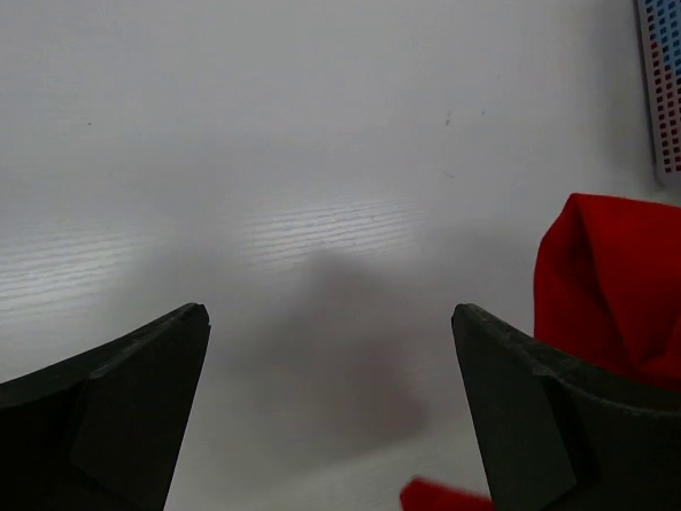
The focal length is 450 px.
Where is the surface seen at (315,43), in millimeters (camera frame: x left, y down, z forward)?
(21, -176, 373)

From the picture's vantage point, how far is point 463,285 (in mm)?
420

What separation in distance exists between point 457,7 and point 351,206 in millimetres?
229

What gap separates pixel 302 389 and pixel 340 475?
0.081m

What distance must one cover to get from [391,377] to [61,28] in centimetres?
35.6

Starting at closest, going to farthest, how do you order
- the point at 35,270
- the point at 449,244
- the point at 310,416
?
the point at 35,270, the point at 310,416, the point at 449,244

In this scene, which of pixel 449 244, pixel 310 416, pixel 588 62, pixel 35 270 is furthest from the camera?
pixel 588 62

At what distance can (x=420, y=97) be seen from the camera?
0.410 metres

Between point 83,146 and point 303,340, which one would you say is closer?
point 83,146

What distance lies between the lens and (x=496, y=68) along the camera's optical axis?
0.447 metres

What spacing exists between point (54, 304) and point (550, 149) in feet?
1.536

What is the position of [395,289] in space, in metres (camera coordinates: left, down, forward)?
(-0.048, 0.030, 0.392)

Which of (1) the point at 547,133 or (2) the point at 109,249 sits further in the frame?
(1) the point at 547,133

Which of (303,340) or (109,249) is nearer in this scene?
(109,249)

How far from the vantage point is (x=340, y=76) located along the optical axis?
1.249 feet

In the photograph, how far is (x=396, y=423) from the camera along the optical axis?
0.387 metres

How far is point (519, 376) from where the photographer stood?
94mm

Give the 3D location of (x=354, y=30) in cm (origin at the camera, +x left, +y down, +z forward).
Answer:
(-1.2, -19.4, 38.7)

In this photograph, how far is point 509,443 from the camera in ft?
0.333

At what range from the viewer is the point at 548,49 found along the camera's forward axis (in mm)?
475

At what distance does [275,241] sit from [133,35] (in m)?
0.178

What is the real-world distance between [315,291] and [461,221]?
0.158 metres

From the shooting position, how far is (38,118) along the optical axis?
297 millimetres
